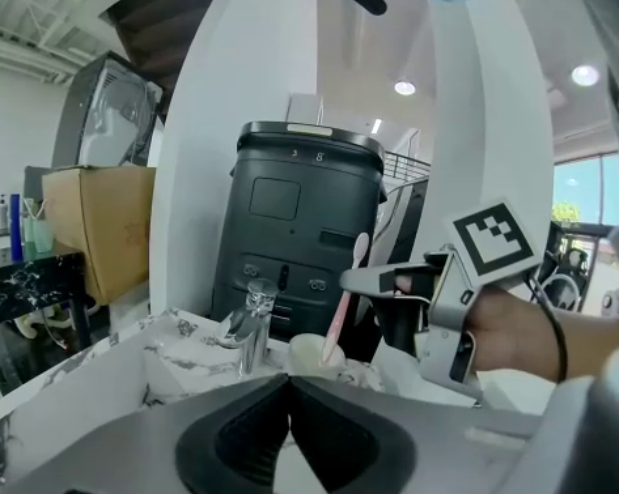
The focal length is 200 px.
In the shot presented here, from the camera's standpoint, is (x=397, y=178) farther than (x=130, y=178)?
Yes

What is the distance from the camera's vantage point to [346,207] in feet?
2.06

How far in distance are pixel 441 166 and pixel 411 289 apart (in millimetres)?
443

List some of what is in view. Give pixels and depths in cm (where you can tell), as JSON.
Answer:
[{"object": "chrome faucet", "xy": [251, 316], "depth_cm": 23.0}, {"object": "pale cup", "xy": [310, 353]}, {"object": "toothbrush", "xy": [339, 319], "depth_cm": 23.1}]

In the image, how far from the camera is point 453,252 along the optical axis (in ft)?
0.47

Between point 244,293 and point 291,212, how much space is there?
0.32 meters

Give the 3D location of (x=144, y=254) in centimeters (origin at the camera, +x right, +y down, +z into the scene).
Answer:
(-62.7, 0.7, 60.6)

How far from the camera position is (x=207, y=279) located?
840 millimetres

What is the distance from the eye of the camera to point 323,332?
0.65 meters

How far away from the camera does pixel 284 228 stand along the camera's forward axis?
626 millimetres

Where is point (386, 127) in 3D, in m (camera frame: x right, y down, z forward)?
(2.196, -3.379, 5.182)

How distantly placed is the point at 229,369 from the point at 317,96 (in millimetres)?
2012

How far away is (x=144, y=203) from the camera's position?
0.58 m

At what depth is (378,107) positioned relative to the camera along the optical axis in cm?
485.1

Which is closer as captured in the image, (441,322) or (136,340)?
(441,322)

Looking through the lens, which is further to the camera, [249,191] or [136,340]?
[249,191]

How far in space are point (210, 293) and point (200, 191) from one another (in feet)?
1.60

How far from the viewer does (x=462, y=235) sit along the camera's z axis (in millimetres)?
145
